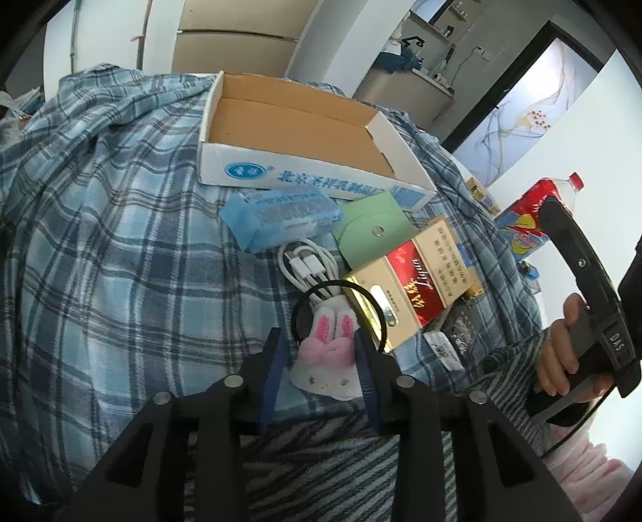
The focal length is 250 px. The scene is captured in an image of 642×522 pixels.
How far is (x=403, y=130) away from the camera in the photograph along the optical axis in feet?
1.166

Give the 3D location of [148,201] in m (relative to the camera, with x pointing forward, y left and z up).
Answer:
(0.147, 0.130, 0.052)

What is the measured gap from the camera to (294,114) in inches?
11.05

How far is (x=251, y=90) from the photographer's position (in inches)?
9.73

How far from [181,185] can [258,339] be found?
0.131 meters

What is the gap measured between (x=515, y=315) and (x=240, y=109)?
1.476 ft

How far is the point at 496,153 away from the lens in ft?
4.553

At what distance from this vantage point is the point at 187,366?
0.362ft

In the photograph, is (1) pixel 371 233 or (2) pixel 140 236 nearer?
(2) pixel 140 236

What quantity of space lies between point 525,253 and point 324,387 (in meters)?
0.420

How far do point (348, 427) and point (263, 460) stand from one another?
5.3 centimetres

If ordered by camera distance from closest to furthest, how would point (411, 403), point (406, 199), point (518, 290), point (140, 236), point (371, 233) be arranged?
1. point (411, 403)
2. point (140, 236)
3. point (371, 233)
4. point (406, 199)
5. point (518, 290)

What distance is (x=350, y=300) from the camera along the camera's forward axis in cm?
15.2

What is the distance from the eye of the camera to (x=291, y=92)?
0.265 metres

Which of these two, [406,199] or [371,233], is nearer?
[371,233]

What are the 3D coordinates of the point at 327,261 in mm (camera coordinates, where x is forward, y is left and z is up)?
(178, -5, 7)

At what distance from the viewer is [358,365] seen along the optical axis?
0.335ft

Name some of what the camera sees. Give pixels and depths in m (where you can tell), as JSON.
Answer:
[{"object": "black hair tie", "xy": [341, 287]}, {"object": "blue plaid cloth", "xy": [120, 241], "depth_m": 0.126}, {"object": "blue tissue pack", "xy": [277, 217], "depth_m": 0.147}, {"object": "white cable", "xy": [309, 265]}, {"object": "green pouch", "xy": [369, 225], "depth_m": 0.200}, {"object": "empty cardboard box", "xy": [297, 129], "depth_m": 0.264}]
